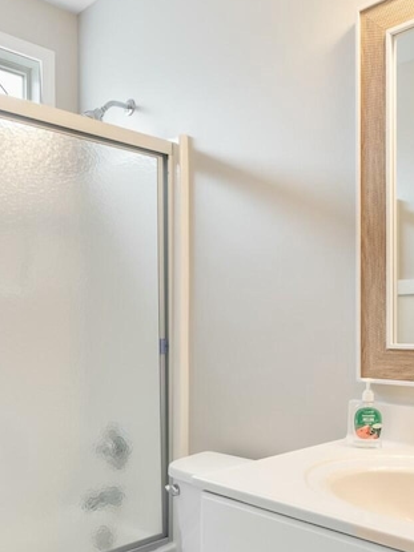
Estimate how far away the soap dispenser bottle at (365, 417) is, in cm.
131.4
